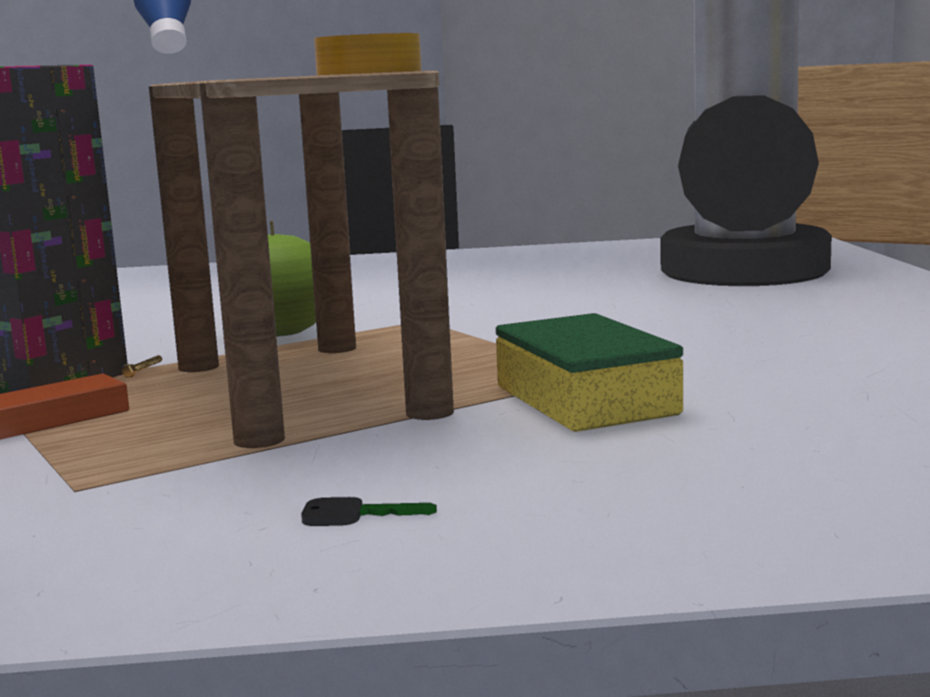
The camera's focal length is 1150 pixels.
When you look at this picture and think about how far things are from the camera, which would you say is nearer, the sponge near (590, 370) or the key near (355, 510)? The key
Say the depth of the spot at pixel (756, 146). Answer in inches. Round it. 36 in
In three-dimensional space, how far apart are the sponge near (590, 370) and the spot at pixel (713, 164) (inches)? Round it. 16 in
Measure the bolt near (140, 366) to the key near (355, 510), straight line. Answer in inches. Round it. 12 in
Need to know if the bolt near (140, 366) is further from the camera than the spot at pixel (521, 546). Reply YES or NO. YES
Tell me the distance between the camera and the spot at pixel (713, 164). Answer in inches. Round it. 36 in
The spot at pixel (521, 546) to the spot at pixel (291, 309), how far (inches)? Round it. 15 in
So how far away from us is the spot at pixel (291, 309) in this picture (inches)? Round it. 31 in
